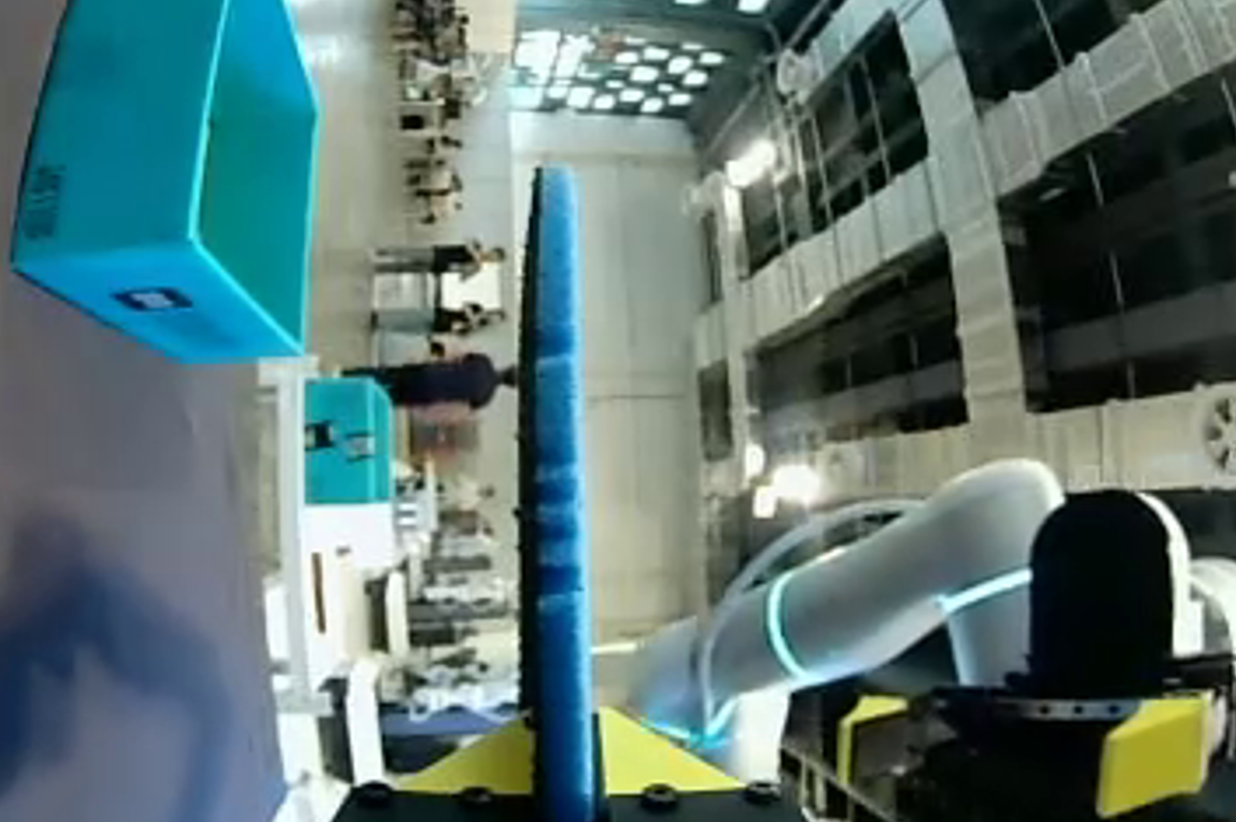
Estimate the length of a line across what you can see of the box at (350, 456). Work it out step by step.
Actual span: about 27.4 cm
Endpoints: (350, 379), (350, 501)
Span in pixels = 501 - 379 = 122 px
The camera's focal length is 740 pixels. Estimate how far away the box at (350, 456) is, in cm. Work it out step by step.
Distance = focal length * actual span / span in pixels = 740 * 27.4 / 122 = 166.2 cm
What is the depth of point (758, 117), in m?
7.788
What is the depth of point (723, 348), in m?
7.714
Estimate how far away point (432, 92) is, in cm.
733.6
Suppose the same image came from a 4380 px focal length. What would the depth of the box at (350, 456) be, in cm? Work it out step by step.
Distance = focal length * actual span / span in pixels = 4380 * 27.4 / 122 = 983.7 cm
